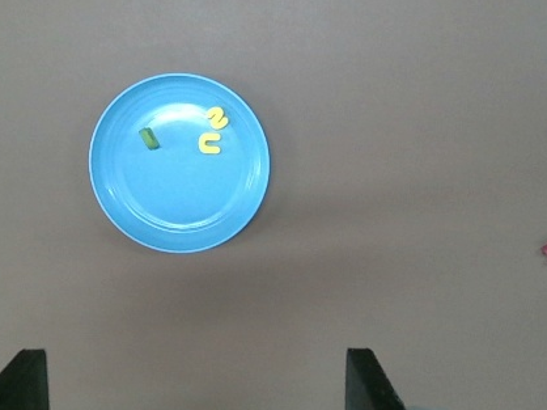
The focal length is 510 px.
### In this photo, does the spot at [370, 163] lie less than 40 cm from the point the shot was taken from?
No

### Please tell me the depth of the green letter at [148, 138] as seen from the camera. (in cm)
Around 54.7 cm

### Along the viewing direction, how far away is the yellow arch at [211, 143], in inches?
Around 21.9 in

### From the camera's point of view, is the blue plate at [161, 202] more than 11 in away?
Yes

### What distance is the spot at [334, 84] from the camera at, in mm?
Around 559 mm

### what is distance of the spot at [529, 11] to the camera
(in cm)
Around 55.6 cm

